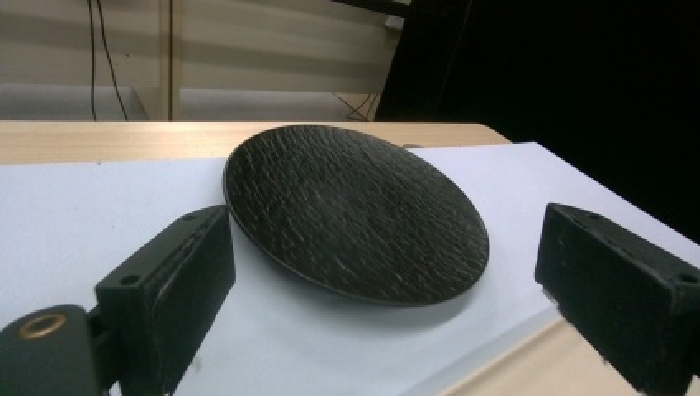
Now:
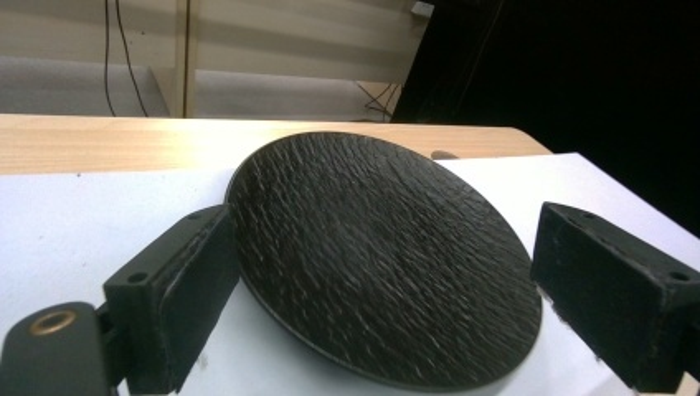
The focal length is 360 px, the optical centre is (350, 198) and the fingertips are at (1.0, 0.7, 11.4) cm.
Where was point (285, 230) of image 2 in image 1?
[274, 200]
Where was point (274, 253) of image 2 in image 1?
[266, 215]
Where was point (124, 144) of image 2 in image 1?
[121, 143]
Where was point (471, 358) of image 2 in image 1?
[427, 287]
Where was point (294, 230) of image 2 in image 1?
[282, 200]
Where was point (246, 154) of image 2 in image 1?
[238, 143]
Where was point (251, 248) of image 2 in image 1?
[247, 210]
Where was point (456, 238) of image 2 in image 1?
[420, 206]
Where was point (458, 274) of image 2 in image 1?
[420, 233]
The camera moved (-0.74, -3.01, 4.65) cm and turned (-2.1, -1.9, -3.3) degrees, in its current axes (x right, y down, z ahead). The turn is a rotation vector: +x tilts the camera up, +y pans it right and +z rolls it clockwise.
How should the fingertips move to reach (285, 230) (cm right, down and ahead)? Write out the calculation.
Match in image 1: (274, 200)
Lens distortion: small
With the camera's turn undone = (274, 200) rotated by (2.1, 1.9, 3.3) degrees = (287, 183)
Disparity in y = 183 - 230 = -47 px
Pixels from centre = 183 - 198 = -15 px
Depth = (focal length * move down - pixels from centre * move ahead) / disparity = (360 * (-3.01) - (-15) * 4.65) / (-47) = (-1083.6 - (-69.75)) / (-47) = -1013.85 / (-47) = 21.6 cm
Right of the camera = (x - centre x) * depth / focal length = (285 - 350) * 21.6 / 360 = -3.9 cm
Down from the camera = (y - centre y) * depth / focal length = (230 - 198) * 21.6 / 360 = 1.9 cm
Offset = (right, down, depth) - fingertips = (-3.9, 1.9, 21.6) - (1.0, 0.7, 11.4) = (-4.9, 1.2, 10.2) cm
Is that point where the fingertips would close? no
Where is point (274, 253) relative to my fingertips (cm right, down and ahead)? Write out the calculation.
Match in image 1: (266, 215)
Lens distortion: small
With the camera's turn undone = (266, 215) rotated by (2.1, 1.9, 3.3) degrees = (278, 197)
Disparity in y = 197 - 253 = -56 px
Pixels from centre = 197 - 198 = -1 px
Depth = (focal length * move down - pixels from centre * move ahead) / disparity = (360 * (-3.01) - (-1) * 4.65) / (-56) = (-1083.6 - (-4.65)) / (-56) = -1078.95 / (-56) = 19.3 cm
Right of the camera = (x - centre x) * depth / focal length = (274 - 350) * 19.3 / 360 = -4.1 cm
Down from the camera = (y - centre y) * depth / focal length = (253 - 198) * 19.3 / 360 = 2.9 cm
Offset = (right, down, depth) - fingertips = (-4.1, 2.9, 19.3) - (1.0, 0.7, 11.4) = (-5.1, 2.2, 7.9) cm
Is that point where the fingertips would close? no
